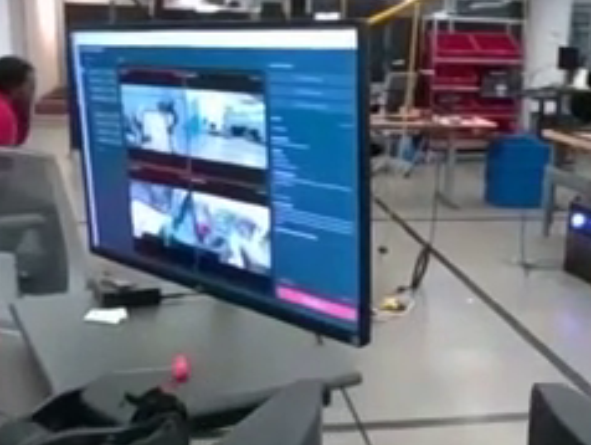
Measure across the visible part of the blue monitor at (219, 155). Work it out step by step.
Physical span ≈ 41.7 cm
Edge pixels: (218, 22), (222, 295)
Span in pixels = √((222 - 218)² + (295 - 22)²) = 273 px
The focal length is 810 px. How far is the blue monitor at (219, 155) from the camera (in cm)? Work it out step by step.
Distance from the camera = focal length · physical span / span in pixels = 810 · 41.7 / 273 = 123.7 cm
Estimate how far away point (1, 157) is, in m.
2.689
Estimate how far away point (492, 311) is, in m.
4.709
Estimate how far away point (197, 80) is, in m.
1.212
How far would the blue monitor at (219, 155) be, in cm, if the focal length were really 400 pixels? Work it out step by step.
Distance from the camera = focal length · physical span / span in pixels = 400 · 41.7 / 273 = 61.1 cm
